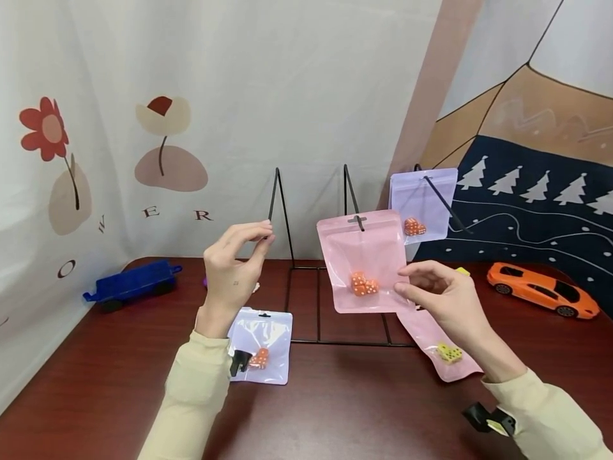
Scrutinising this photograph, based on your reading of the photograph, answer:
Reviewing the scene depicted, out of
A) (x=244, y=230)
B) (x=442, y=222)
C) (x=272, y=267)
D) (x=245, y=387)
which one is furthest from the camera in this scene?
(x=272, y=267)

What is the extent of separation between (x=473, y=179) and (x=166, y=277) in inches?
25.64

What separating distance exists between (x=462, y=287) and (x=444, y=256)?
36.8 cm

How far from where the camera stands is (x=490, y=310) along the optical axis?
595 millimetres

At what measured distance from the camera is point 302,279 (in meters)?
0.67

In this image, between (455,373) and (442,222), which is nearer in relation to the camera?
(455,373)

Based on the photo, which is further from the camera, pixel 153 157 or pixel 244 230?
pixel 153 157

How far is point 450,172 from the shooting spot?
48.9 cm

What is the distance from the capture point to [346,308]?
1.377 ft

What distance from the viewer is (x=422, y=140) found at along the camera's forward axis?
52.8 centimetres

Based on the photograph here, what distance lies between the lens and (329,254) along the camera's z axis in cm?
40.8

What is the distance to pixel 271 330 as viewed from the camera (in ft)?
1.76

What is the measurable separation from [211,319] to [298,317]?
10.39 inches

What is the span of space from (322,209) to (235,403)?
1.319 ft

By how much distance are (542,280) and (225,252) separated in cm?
60.7

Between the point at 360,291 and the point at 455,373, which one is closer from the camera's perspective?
the point at 360,291

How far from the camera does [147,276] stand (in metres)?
0.62

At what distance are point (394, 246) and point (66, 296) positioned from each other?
568mm

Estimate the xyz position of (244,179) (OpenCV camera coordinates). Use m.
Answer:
(-0.122, -0.111, 0.587)

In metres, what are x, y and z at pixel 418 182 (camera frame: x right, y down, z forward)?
(0.177, -0.084, 0.488)

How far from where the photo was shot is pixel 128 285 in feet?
1.98

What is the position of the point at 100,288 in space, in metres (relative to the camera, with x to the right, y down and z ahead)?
(-0.426, 0.134, 0.600)

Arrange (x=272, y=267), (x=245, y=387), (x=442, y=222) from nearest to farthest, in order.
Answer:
(x=245, y=387) → (x=442, y=222) → (x=272, y=267)
